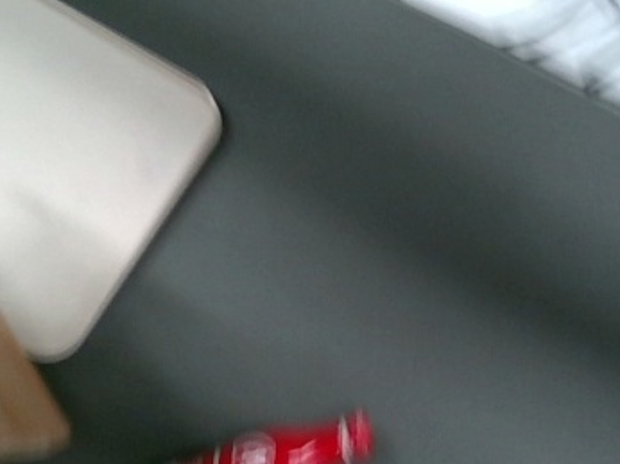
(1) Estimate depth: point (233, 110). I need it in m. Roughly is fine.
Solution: Approximately 0.63 metres
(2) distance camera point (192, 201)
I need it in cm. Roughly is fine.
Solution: Approximately 62 centimetres
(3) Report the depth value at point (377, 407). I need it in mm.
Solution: Approximately 560 millimetres
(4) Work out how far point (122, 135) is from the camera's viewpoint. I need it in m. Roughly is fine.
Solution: Approximately 0.64 metres
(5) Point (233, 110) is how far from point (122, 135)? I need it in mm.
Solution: Approximately 102 millimetres
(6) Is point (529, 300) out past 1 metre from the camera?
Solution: No
